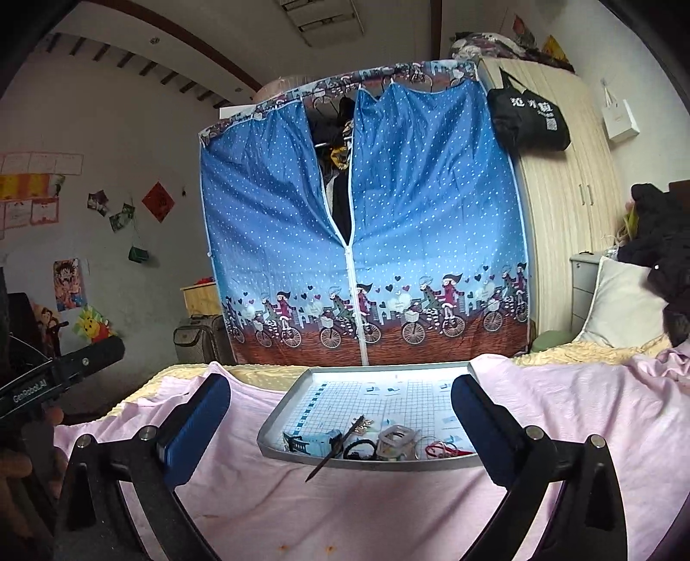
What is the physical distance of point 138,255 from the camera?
179.1 centimetres

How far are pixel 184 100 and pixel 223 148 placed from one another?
7.825 ft

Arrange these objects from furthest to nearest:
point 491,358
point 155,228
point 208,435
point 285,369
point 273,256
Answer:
point 155,228 → point 273,256 → point 285,369 → point 491,358 → point 208,435

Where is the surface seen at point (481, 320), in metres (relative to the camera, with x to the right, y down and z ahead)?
(0.593, 0.082, 1.002)

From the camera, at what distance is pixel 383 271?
41.31 inches

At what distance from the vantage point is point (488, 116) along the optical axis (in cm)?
81.5

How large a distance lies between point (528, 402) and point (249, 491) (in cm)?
44.8

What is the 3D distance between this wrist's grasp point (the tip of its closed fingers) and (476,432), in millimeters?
71

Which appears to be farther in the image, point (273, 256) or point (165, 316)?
point (165, 316)

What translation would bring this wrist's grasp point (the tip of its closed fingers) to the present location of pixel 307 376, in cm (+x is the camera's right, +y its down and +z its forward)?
(-7.4, 13.0, 43.2)

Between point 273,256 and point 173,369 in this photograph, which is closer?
point 173,369

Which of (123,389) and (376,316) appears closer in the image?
(376,316)

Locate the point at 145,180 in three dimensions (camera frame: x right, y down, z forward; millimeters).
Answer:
(-1891, -1161, 1843)

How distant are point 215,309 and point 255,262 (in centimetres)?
56.1

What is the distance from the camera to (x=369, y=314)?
1.101 metres

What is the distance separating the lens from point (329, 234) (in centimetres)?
109.8

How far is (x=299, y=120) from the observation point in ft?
3.405

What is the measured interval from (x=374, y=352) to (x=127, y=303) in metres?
2.023

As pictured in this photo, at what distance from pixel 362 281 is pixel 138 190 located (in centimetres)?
230.9

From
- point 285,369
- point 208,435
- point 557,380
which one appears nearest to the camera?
point 208,435

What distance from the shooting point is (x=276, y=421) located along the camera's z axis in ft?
1.395

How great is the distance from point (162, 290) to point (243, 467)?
2354 millimetres

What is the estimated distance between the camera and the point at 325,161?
3.632ft

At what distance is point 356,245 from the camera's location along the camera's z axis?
42.34 inches

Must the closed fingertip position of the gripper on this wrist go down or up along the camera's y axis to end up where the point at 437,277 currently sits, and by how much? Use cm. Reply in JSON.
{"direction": "up", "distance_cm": 12.9}

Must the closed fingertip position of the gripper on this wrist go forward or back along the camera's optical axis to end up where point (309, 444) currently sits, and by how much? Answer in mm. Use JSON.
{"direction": "forward", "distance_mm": 204}

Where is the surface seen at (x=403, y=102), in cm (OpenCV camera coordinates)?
(27.3, -87.1, 90.2)
